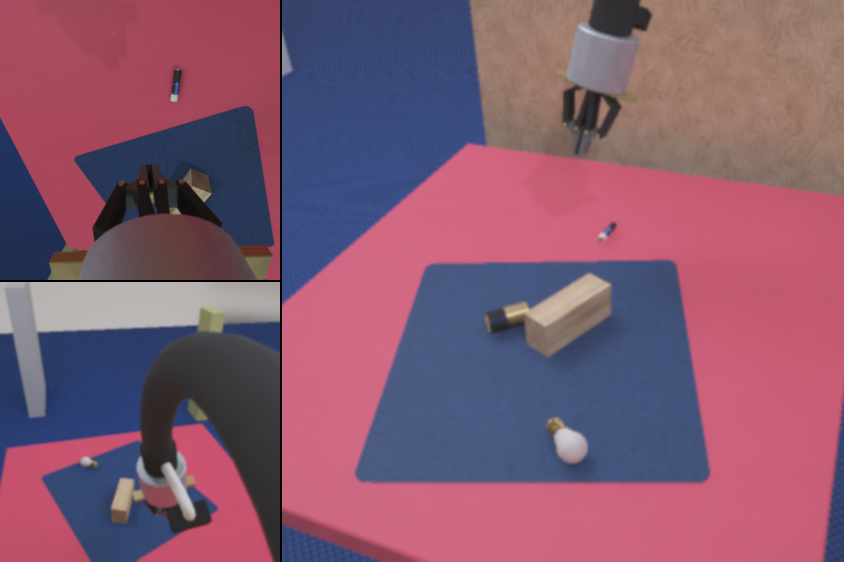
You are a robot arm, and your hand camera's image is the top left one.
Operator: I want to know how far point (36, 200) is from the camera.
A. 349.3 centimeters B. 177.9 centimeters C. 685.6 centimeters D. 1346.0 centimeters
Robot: B
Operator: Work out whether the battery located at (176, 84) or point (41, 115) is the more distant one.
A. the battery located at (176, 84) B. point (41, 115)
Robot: B
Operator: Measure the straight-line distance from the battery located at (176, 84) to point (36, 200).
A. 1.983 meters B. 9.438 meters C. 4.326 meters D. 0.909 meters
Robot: A
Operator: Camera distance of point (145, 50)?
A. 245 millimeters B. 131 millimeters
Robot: A
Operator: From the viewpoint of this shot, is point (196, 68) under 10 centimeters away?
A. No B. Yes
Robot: A
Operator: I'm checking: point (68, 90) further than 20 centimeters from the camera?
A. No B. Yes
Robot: B
